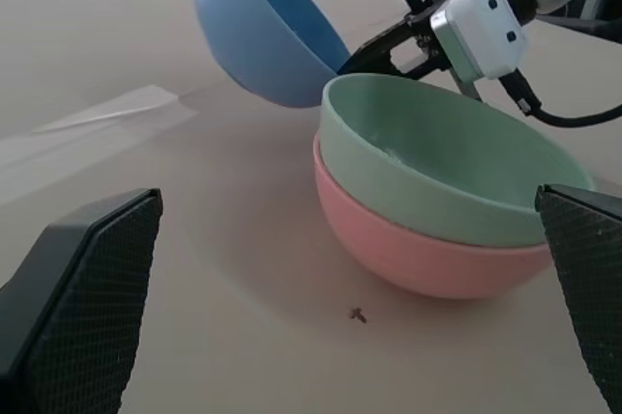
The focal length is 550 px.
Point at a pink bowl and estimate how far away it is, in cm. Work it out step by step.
Position in the image: (413, 246)
Edge pixels: (318, 188), (513, 285)
Size in pixels = √((513 − 318)² + (285 − 188)²) = 218 px
Physical size ≈ 9.9 cm
Depth = focal length × physical size / size in pixels = 550 × 9.9 / 218 = 25.0 cm
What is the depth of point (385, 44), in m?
0.346
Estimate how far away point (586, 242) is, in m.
0.086
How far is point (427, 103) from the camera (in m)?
0.334
